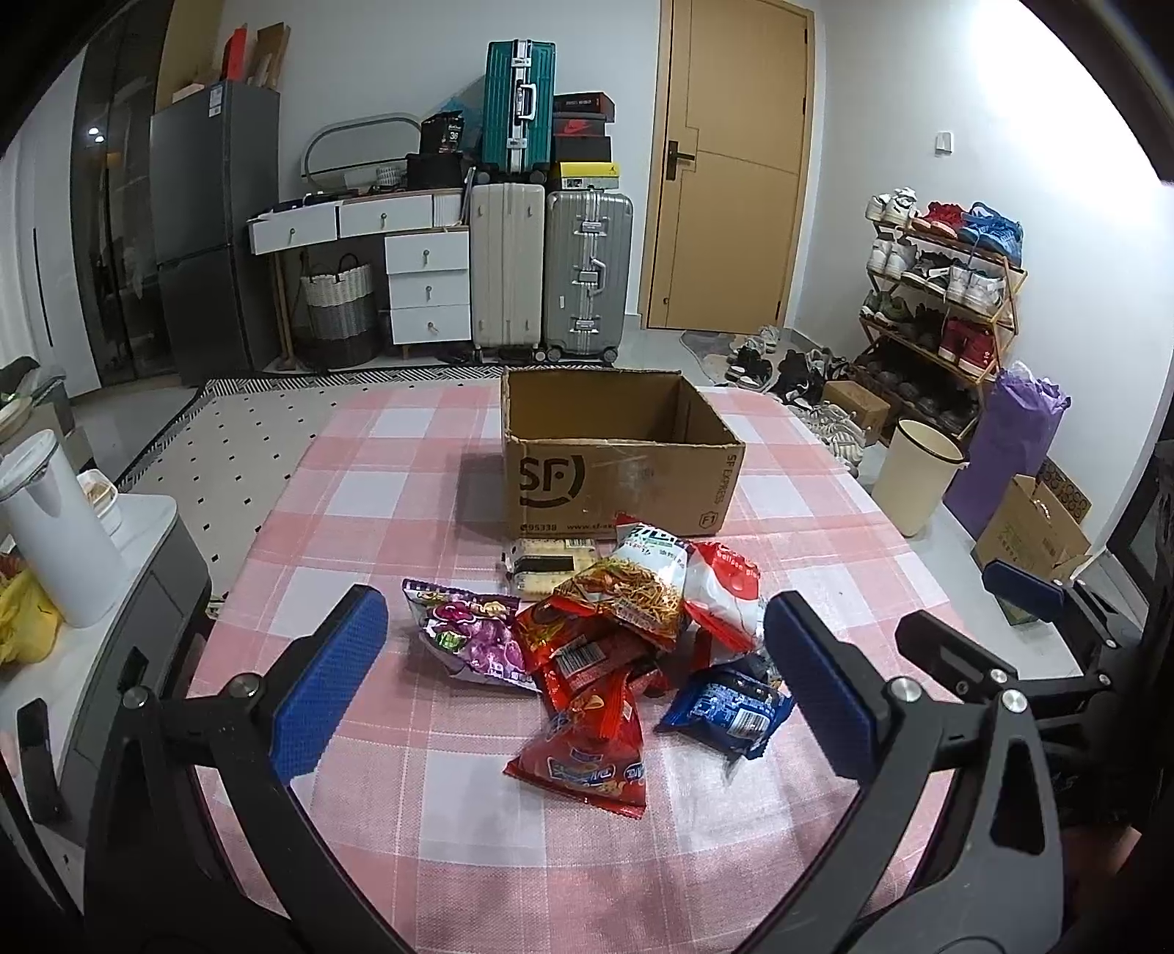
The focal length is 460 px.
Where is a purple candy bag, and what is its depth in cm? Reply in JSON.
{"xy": [478, 635], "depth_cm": 27.8}
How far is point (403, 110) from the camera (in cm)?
156.0
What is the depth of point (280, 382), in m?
1.68
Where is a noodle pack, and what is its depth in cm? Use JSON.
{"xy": [630, 587], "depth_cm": 26.8}
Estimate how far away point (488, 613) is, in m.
0.29
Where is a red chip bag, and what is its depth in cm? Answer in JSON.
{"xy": [587, 756], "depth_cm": 19.0}
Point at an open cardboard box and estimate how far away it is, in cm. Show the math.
Pixel: (616, 470)
Opposite edges: (503, 451), (745, 451)
Size in pixels = 745 - 503 = 242 px
Actual size ≈ 20.2 cm
Distance from the camera = focal length * actual size / size in pixels = 460 * 20.2 / 242 = 38.4 cm
